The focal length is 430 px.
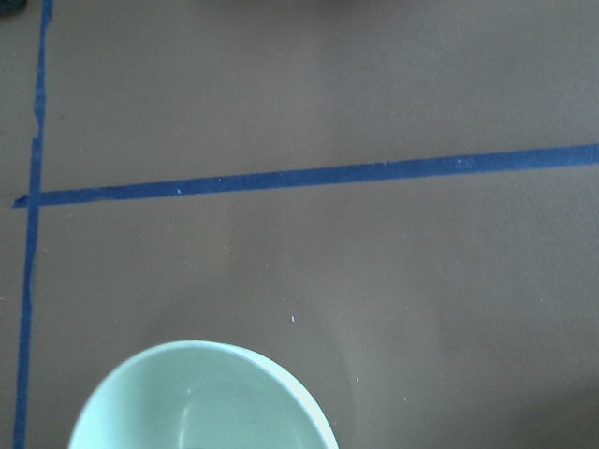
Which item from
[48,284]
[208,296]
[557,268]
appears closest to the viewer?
[557,268]

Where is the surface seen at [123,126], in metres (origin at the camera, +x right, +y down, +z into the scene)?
(-0.117, -0.063, 0.284)

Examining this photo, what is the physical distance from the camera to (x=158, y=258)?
267mm

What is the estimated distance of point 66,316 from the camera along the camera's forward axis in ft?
0.92

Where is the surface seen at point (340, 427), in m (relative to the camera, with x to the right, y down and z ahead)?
(0.021, 0.108, 0.228)

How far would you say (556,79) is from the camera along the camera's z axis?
21.8cm

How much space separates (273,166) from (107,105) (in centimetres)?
12.8

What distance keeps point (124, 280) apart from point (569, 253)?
0.820 feet

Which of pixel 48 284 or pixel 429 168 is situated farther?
pixel 48 284

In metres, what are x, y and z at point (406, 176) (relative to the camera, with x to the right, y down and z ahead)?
(0.057, -0.025, 0.233)

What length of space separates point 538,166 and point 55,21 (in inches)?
13.02

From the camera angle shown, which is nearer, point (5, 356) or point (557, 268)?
point (557, 268)

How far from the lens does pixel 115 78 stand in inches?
11.42

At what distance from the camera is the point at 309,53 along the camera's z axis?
255mm

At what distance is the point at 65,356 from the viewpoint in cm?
27.8

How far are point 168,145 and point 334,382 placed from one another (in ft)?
0.57

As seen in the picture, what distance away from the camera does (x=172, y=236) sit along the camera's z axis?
266 millimetres

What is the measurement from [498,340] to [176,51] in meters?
0.25

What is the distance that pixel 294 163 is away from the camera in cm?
25.0

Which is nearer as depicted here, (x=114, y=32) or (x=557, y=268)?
(x=557, y=268)

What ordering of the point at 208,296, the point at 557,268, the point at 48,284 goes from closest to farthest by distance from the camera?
the point at 557,268 → the point at 208,296 → the point at 48,284

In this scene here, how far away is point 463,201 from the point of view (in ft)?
0.73

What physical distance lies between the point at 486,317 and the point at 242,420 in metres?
0.14
